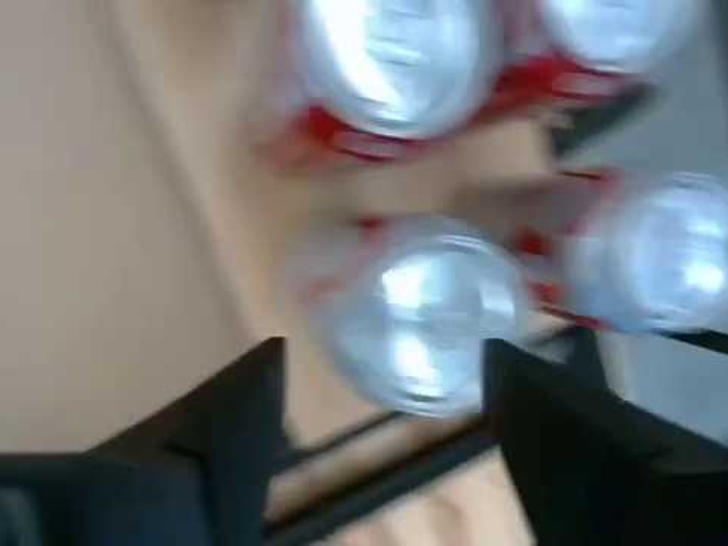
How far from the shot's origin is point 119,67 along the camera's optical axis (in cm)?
25.3

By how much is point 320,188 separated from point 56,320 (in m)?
0.163

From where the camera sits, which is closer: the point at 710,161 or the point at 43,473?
the point at 43,473

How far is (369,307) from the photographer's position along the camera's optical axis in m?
0.181

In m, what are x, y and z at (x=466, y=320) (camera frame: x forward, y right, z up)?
(0.192, 0.039, -0.018)

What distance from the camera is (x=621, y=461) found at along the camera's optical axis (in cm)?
6.3

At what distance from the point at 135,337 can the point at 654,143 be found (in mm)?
1259

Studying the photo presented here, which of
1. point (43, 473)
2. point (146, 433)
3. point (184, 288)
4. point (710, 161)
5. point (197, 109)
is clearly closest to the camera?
point (43, 473)

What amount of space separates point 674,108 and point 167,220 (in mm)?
1297

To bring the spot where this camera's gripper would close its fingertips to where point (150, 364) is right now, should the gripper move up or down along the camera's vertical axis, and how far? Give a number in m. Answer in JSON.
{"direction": "down", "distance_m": 0.035}

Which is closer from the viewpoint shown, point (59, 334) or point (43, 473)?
point (43, 473)

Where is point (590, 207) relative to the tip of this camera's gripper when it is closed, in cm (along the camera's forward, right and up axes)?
(9.2, 8.6, 4.5)

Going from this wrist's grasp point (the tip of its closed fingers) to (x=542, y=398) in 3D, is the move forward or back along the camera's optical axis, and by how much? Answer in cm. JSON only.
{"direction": "back", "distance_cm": 2.9}

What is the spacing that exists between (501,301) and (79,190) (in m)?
0.222

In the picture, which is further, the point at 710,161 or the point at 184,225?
the point at 710,161

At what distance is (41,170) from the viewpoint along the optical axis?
0.248 m

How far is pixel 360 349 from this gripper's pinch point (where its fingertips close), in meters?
0.074

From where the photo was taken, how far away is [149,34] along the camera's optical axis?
23.6cm

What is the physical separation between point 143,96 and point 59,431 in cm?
19.4

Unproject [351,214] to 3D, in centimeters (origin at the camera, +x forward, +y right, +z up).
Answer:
(26.4, -0.7, 3.1)

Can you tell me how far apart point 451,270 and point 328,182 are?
101 mm

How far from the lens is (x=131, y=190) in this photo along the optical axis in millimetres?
264

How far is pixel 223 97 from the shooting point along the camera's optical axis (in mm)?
246

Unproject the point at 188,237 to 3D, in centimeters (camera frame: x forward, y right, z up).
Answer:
(27.8, -10.1, 2.1)

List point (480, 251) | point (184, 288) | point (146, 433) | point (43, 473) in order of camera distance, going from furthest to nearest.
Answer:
point (184, 288)
point (480, 251)
point (146, 433)
point (43, 473)

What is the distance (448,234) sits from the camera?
18.8 cm

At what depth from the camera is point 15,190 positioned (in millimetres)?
245
